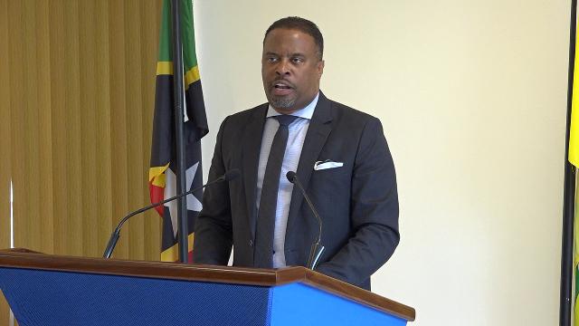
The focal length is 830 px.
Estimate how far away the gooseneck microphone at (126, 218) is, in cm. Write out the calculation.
Edge pixels: (102, 257), (235, 171)
Actual size parallel to the image plane ≈ 43.8 cm
Size in pixels = sqrt((235 - 102)^2 + (257 - 171)^2) = 158 px
Distance from the camera = focal length * actual size / size in pixels = 830 * 43.8 / 158 = 230.1 cm
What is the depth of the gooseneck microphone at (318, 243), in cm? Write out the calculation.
Edge pixels: (292, 171), (315, 269)
Actual size parallel to the image plane ≈ 25.9 cm
Size in pixels = sqrt((315 - 292)^2 + (269 - 171)^2) = 101 px
Distance from the camera = focal length * actual size / size in pixels = 830 * 25.9 / 101 = 212.8 cm
